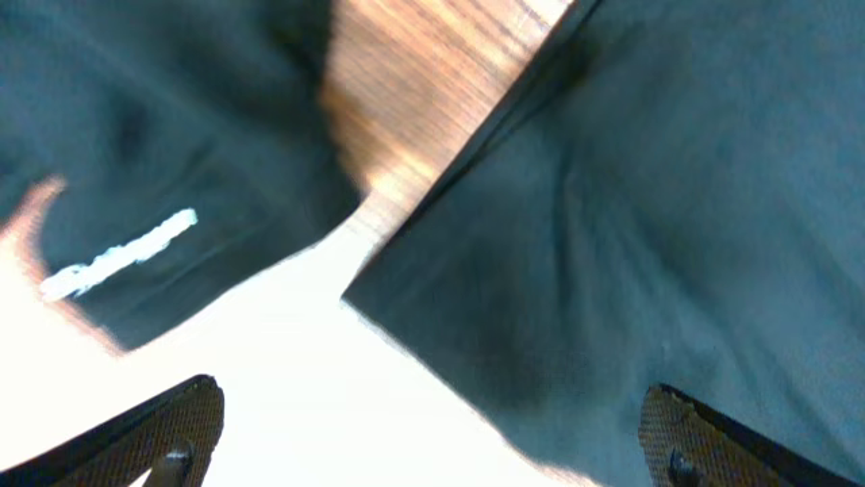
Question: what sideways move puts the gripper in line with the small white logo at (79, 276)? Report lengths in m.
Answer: left: 0.132

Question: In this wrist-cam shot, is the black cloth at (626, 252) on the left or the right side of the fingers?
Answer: right

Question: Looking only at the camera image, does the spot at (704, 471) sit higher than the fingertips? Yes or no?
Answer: no

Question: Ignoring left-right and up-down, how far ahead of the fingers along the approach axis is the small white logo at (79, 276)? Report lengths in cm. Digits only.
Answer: 6.9

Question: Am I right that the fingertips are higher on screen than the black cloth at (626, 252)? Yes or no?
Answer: no

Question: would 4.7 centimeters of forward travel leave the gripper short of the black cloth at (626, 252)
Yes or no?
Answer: yes

